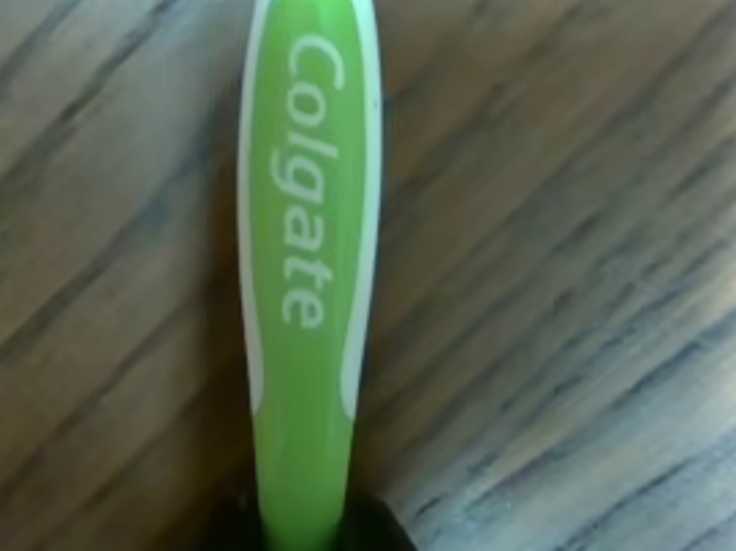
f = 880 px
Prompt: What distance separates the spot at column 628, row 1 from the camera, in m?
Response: Close to 0.088 m.

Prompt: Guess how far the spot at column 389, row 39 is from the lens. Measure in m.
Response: 0.087 m from the camera.

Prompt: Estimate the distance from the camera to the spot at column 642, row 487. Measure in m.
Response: Its depth is about 0.101 m.

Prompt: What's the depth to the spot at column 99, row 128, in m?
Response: The depth is 0.087 m.

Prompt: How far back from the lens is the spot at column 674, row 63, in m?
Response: Estimated at 0.089 m.

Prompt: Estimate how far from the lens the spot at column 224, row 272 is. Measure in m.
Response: Maybe 0.091 m.

